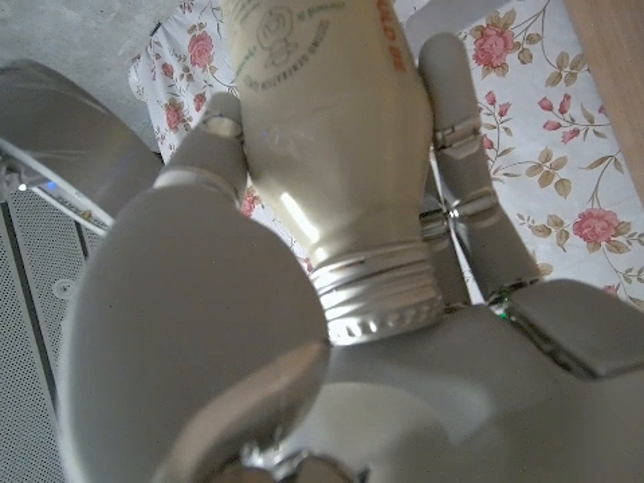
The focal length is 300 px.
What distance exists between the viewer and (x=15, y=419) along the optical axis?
35.47 inches

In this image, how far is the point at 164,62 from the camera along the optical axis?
81.0 centimetres

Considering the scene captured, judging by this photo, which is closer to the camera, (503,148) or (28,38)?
(503,148)

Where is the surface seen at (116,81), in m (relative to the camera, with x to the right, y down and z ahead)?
(-0.755, -0.540, 1.119)

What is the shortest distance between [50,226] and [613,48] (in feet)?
5.182

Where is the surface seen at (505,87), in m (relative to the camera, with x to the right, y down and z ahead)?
(0.279, -0.214, 0.455)

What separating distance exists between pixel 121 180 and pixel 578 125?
54.9 cm

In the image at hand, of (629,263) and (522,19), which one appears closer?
(629,263)

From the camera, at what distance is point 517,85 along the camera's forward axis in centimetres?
44.8

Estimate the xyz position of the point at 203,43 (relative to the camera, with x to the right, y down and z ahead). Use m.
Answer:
(-0.290, -0.444, 0.744)

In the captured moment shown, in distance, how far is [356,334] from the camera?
7.9 cm

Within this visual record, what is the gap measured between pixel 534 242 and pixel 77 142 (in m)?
0.538

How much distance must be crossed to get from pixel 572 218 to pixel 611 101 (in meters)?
0.141

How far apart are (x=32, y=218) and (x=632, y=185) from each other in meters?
1.632

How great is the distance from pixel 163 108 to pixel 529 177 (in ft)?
2.802

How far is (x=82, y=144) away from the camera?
18.7 cm

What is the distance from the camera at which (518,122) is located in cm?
44.9

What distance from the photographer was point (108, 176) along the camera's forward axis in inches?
7.68

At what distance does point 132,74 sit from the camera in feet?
2.913

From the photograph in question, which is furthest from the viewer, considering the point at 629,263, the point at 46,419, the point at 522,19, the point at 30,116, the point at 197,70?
the point at 46,419

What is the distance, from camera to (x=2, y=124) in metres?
0.180

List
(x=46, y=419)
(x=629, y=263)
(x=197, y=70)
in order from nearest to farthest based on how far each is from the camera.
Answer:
1. (x=629, y=263)
2. (x=197, y=70)
3. (x=46, y=419)

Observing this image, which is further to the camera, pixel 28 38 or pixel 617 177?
pixel 28 38
